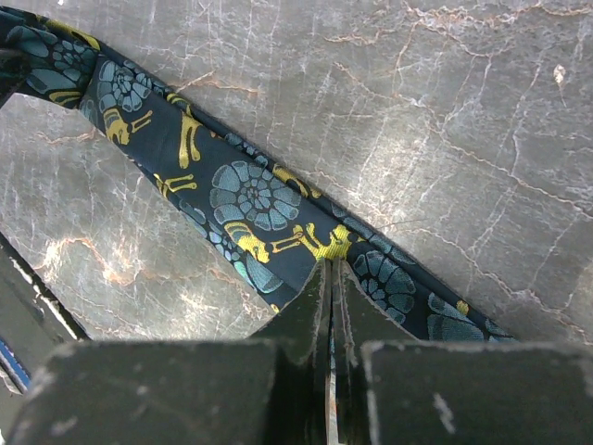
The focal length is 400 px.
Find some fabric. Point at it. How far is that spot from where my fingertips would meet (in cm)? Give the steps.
Where the fingertips would meet: pixel (332, 269), depth ≈ 15.0 cm
Fabric: pixel (274, 226), depth ≈ 16.0 cm
Ahead = object depth − fingertip depth = 16.0 − 15.0 = 1.0 cm
Right of the fingertips ≈ -2.3 cm
Down from the fingertips ≈ -1.6 cm
Straight-line distance = √(ahead² + right² + down²) = √(1.0² + (-2.3)² + (-1.6)²) = 3.0 cm
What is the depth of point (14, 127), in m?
0.262
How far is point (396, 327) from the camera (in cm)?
8.6
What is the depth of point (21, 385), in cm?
26.5
